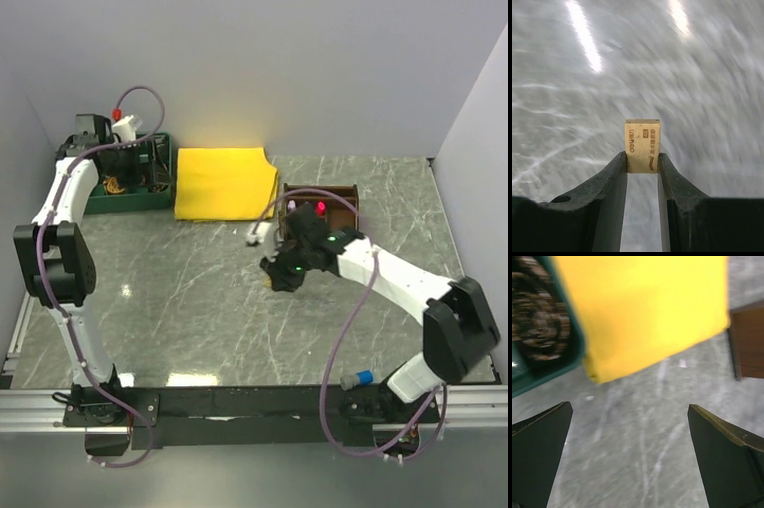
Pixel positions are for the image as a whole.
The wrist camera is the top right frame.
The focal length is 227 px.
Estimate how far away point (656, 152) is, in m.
0.14
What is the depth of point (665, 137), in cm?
24.2
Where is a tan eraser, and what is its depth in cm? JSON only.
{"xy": [643, 140], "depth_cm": 13.6}
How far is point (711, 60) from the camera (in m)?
0.22
